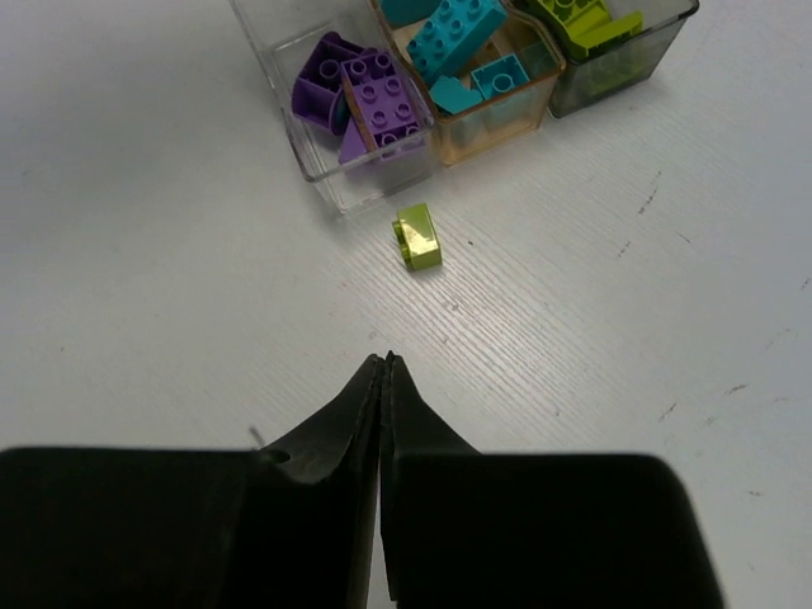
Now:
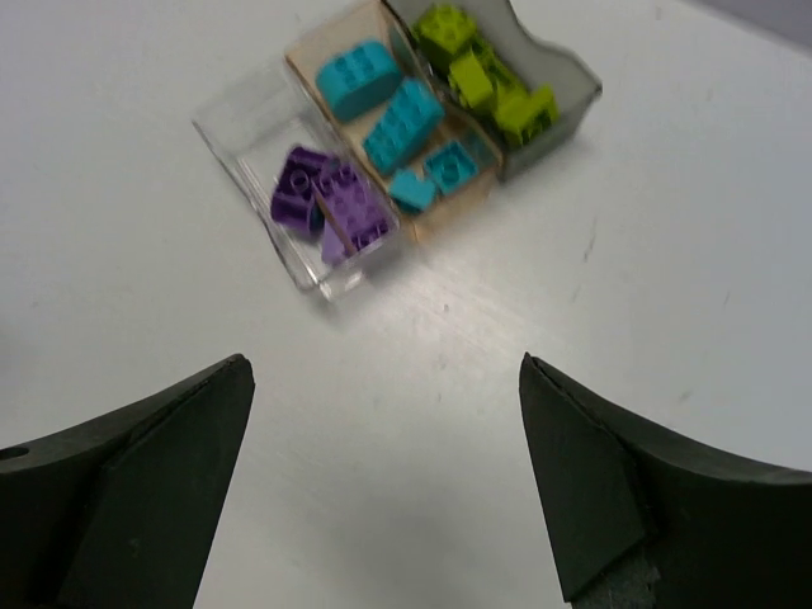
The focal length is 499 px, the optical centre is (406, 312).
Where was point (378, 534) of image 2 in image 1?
hidden
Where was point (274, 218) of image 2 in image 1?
[295, 112]
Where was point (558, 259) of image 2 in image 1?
[609, 208]
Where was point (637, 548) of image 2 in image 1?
on the gripper
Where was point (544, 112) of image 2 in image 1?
[625, 33]
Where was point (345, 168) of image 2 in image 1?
[383, 56]
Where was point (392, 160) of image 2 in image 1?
[438, 65]
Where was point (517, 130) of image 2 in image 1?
[586, 47]
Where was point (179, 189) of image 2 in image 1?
[200, 73]
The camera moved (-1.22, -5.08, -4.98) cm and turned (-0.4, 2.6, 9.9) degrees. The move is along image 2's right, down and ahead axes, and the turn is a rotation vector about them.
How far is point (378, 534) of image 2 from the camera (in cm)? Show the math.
In image 1: hidden, so can't triangulate
Depth: about 35.9 cm
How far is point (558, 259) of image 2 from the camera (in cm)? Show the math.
In image 1: (609, 208)
Lens distortion: small
With the camera's turn undone = (609, 208) rotated by (0.4, -2.6, -9.9) degrees = (563, 175)
Parallax in y = 175 - 259 = -84 px
Pixels from centre = 175 - 312 = -137 px
Depth = (focal length * move down - pixels from centre * move ahead) / parallax = (499 * (-5.08) - (-137) * (-4.98)) / (-84) = (-2534.92 - 682.26) / (-84) = -3217.18 / (-84) = 38.3 cm
